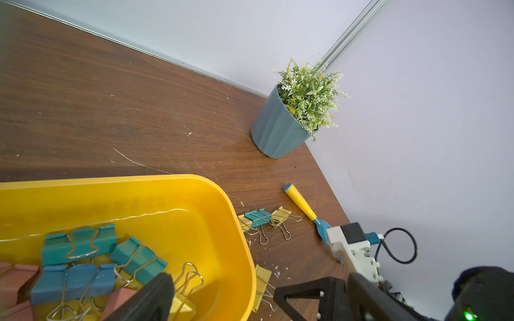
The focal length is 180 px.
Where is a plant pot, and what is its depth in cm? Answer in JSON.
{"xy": [279, 134], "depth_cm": 39.7}
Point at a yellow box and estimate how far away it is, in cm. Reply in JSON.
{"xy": [175, 211], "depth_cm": 25.3}
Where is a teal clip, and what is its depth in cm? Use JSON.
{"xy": [67, 248], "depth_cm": 16.7}
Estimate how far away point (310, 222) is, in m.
0.43
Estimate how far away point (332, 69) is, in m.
0.64
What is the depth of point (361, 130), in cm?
58.3
